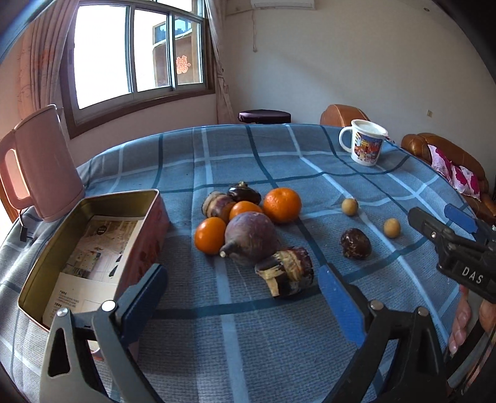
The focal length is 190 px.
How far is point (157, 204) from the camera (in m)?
0.20
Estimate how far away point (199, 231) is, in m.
0.19
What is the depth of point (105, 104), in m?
0.87
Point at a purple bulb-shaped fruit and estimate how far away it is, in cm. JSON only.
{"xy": [251, 238], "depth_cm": 15.9}
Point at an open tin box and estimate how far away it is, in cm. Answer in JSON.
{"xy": [92, 201], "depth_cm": 22.2}
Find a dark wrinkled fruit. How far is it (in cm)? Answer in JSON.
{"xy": [355, 243], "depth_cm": 17.0}
